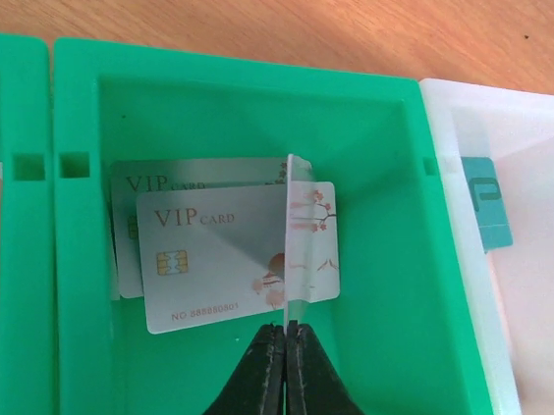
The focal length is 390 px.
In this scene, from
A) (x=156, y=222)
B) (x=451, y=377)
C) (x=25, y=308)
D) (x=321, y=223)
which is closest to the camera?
(x=25, y=308)

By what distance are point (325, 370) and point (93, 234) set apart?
0.202ft

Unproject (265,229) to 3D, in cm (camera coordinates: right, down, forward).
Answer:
(-0.5, 0.9, 16.7)

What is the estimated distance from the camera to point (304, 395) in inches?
2.46

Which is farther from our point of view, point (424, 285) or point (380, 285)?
point (380, 285)

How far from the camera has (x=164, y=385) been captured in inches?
6.18

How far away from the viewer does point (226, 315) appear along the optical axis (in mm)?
153

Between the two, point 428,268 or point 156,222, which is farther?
point 156,222

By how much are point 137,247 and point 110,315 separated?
0.197 ft

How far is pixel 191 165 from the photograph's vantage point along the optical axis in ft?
0.540

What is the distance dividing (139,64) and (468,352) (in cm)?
13.3

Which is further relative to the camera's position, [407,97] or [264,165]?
[264,165]

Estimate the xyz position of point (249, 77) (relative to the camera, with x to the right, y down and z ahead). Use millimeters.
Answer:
(-8, -40, 118)

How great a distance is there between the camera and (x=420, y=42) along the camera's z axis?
26.8 centimetres

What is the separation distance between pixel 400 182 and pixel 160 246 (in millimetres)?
95

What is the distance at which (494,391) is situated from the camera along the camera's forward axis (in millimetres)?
122

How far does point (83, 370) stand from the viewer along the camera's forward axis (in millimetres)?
84

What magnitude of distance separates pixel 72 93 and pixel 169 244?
70mm

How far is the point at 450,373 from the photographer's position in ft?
0.409

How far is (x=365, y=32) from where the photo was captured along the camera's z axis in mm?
251

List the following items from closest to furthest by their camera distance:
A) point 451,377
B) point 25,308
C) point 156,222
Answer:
point 25,308, point 451,377, point 156,222

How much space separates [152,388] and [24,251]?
94mm

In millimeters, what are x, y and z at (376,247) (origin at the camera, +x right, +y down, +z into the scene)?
(41, 17, 158)
